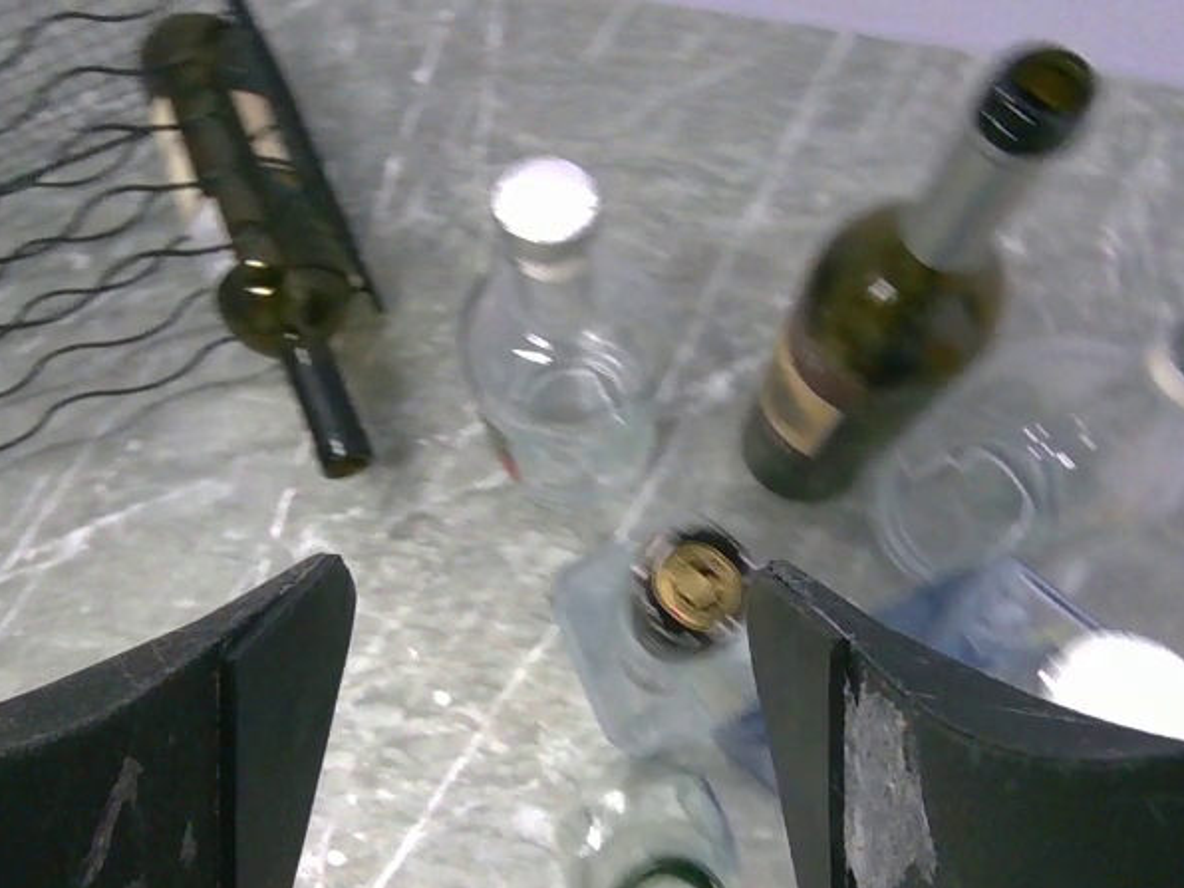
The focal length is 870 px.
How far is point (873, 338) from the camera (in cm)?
31.3
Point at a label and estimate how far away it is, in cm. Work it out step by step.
Location: (809, 392)
Opposite edges: (771, 365), (839, 420)
Size in pixels = √((839 - 771)² + (420 - 365)²) = 87 px
Actual size ≈ 3.8 cm
Depth = focal length · actual size / size in pixels = 870 · 3.8 / 87 = 38.0 cm
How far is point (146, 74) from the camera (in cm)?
50.4
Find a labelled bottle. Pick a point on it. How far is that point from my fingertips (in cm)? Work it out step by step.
Where the fingertips would meet: pixel (548, 581), depth ≈ 14.9 cm
Labelled bottle: pixel (1083, 465), depth ≈ 33.5 cm
Ahead = object depth - fingertip depth = 33.5 - 14.9 = 18.6 cm
Right of the fingertips ≈ 20.2 cm
Down from the fingertips ≈ -2.1 cm
Straight-line distance = √(ahead² + right² + down²) = √(18.6² + 20.2² + (-2.1)²) = 27.5 cm
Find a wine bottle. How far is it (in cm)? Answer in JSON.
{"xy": [295, 279], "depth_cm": 46.0}
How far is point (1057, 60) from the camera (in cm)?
21.9
